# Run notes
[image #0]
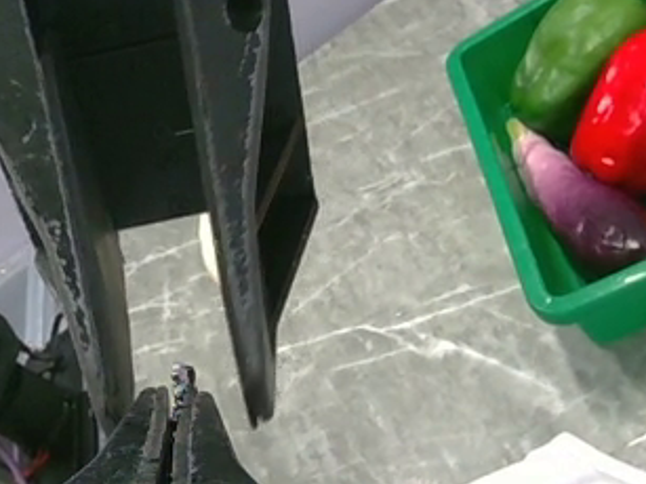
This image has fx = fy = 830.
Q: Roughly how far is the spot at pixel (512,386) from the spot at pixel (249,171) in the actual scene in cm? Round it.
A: 37
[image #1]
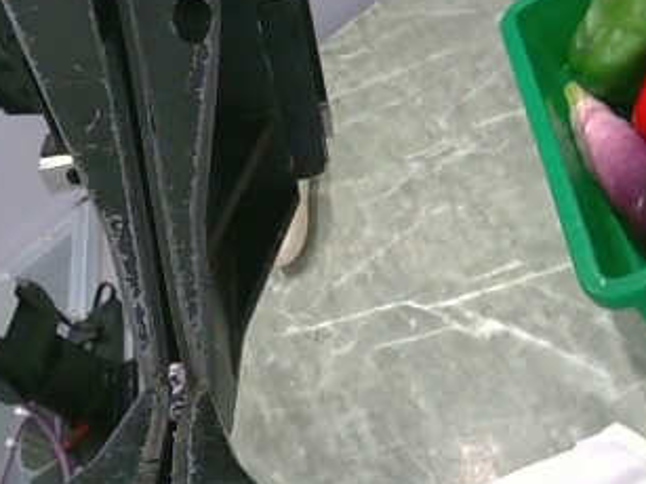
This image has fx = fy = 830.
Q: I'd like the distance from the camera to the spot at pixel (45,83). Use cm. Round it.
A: 16
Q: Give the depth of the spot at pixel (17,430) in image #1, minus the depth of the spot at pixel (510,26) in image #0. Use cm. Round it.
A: 17
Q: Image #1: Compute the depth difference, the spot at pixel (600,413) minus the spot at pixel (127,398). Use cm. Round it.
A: -24
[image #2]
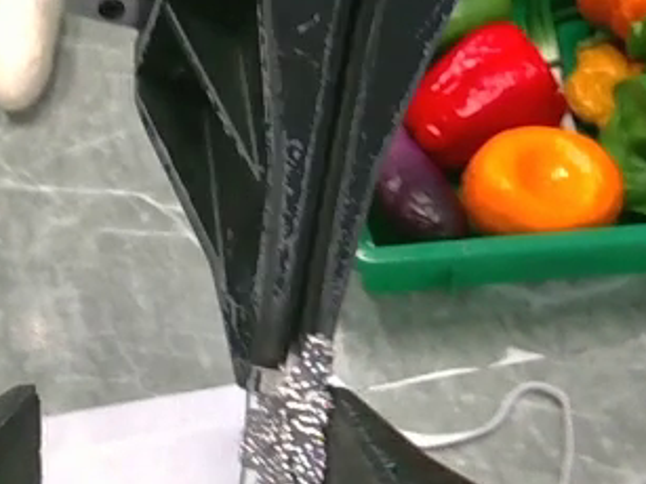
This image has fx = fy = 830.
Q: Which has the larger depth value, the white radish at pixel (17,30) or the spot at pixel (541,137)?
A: white radish at pixel (17,30)
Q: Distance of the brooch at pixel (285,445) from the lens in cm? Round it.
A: 14
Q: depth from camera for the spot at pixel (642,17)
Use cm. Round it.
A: 53
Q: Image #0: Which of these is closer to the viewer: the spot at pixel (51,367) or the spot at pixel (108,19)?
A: spot at pixel (108,19)
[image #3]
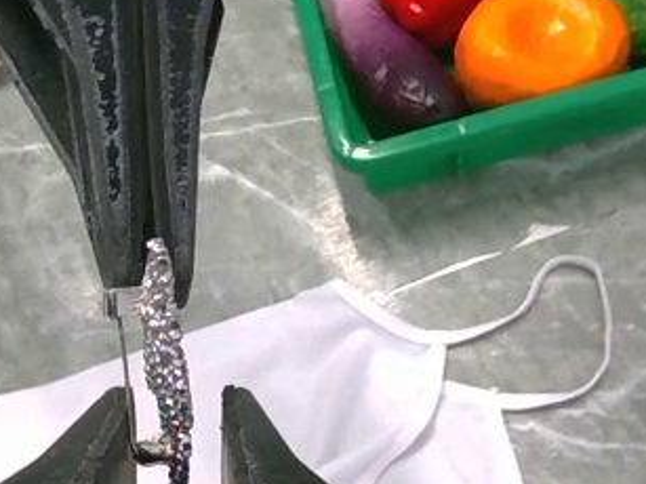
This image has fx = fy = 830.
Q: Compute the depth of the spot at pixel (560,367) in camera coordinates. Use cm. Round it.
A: 43
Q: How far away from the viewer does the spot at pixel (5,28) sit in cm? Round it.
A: 16
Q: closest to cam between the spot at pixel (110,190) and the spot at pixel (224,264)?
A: spot at pixel (110,190)
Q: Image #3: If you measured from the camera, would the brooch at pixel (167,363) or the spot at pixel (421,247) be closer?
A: brooch at pixel (167,363)
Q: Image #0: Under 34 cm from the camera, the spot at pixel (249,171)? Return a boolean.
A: True
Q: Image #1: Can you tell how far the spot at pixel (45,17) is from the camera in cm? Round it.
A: 16
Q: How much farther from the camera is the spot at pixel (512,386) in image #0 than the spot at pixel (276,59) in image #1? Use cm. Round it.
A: 30
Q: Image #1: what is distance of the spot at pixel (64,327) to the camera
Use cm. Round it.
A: 78
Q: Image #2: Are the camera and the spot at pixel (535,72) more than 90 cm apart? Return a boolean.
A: False
